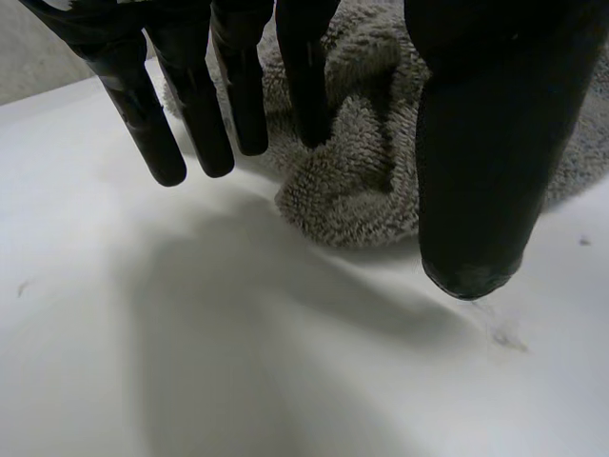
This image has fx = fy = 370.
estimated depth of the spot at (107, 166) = 11.3 inches
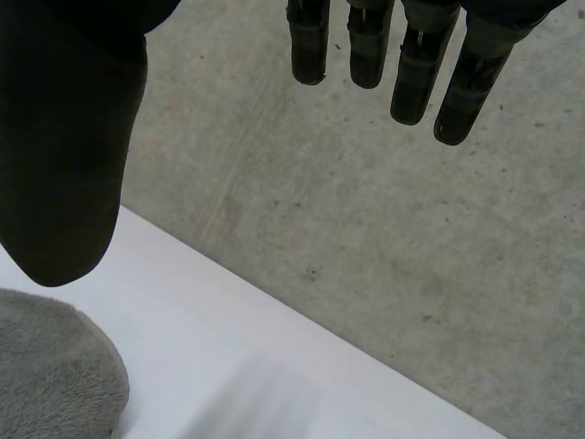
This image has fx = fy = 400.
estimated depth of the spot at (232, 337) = 20.8 inches
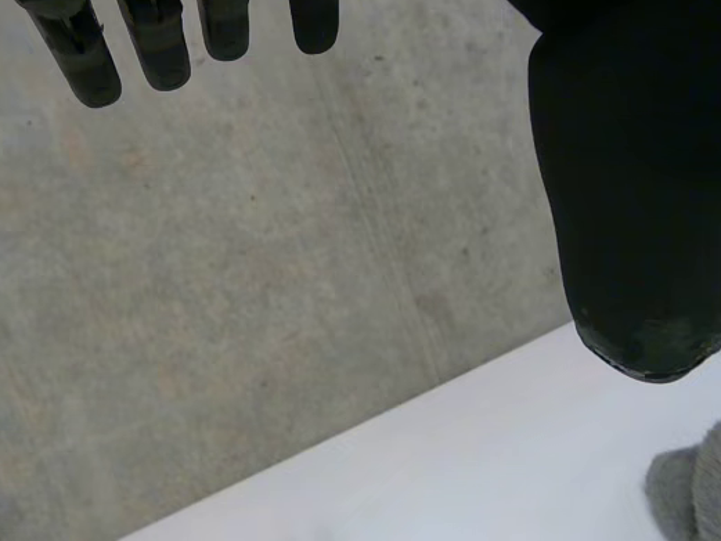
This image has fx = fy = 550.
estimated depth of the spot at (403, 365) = 28.4 inches
